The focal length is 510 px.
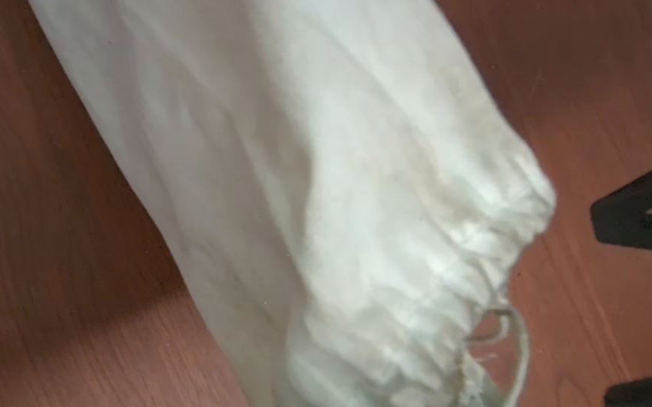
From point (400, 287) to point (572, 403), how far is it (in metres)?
0.261

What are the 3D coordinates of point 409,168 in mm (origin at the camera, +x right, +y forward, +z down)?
(17, 117, -7)

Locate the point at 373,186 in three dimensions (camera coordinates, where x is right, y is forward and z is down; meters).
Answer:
(0.009, 0.114, -0.003)

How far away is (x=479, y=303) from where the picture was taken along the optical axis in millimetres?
122

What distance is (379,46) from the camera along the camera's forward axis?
0.118 meters

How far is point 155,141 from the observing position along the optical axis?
0.138 m

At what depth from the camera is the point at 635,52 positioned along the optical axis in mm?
401

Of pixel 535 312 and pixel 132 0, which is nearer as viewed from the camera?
pixel 132 0

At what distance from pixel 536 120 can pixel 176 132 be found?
10.84 inches

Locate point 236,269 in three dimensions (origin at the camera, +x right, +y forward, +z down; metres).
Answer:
(-0.023, 0.124, 0.016)

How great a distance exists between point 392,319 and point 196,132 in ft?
0.210

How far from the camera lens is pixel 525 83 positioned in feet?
1.147

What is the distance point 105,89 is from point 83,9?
25 mm

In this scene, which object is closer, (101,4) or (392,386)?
(392,386)

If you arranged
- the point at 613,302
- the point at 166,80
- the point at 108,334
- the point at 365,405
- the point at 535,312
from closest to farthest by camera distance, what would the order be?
the point at 365,405
the point at 166,80
the point at 108,334
the point at 535,312
the point at 613,302

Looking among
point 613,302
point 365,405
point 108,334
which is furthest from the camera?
point 613,302

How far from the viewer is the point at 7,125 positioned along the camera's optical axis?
8.05 inches

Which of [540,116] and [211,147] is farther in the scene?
[540,116]

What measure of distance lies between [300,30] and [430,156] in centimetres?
3.9

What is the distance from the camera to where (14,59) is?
0.692 feet

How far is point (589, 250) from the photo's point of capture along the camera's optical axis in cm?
34.8

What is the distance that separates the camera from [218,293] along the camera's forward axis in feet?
0.432

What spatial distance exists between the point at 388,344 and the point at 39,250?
0.163 metres
